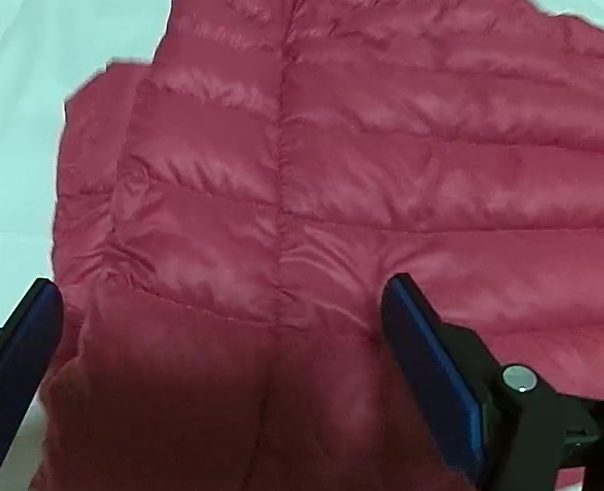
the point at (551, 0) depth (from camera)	42 centimeters
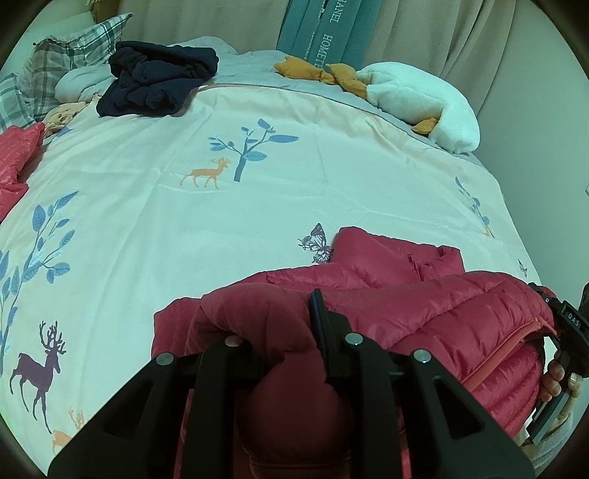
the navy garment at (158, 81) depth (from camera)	34 centimeters
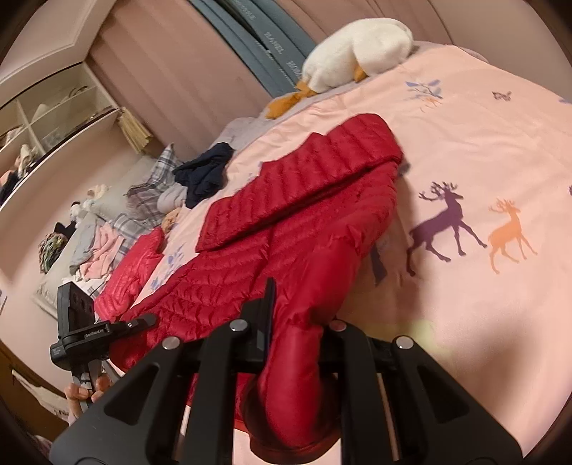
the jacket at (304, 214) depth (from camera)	28 centimeters
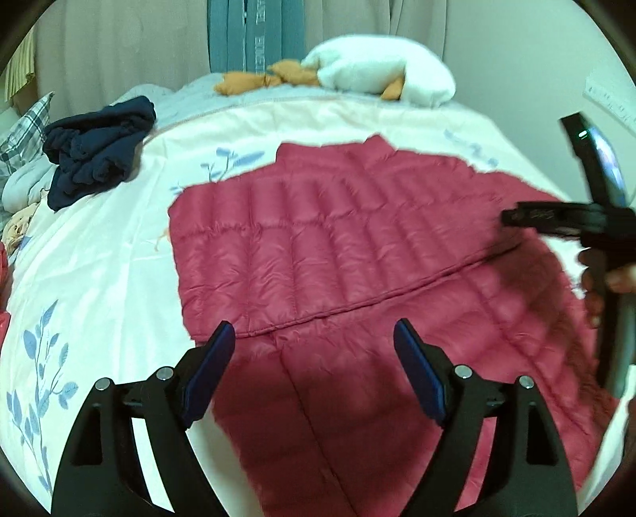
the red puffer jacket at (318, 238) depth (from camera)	20 centimeters
